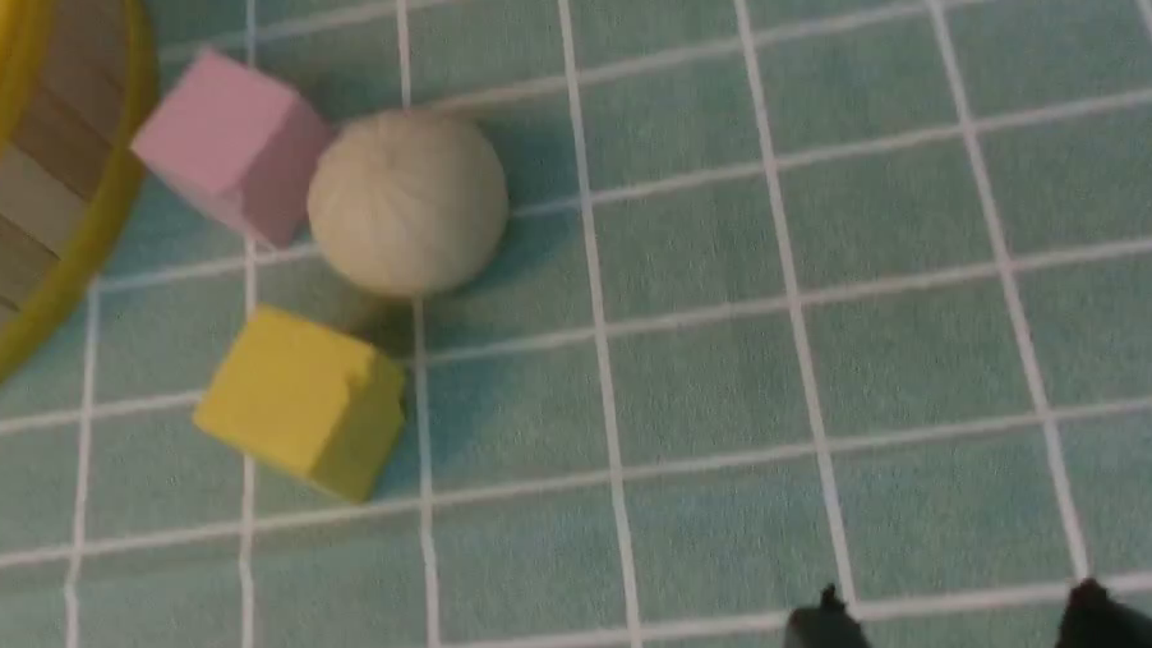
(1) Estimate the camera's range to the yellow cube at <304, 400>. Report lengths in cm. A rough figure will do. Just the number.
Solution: 27
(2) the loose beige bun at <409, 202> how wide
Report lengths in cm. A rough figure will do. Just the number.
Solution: 5
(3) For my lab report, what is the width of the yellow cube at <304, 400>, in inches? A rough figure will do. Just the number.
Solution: 2
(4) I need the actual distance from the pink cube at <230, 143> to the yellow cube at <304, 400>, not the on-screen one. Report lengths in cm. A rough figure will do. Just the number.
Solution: 8
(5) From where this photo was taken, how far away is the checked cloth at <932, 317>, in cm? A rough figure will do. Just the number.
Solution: 28
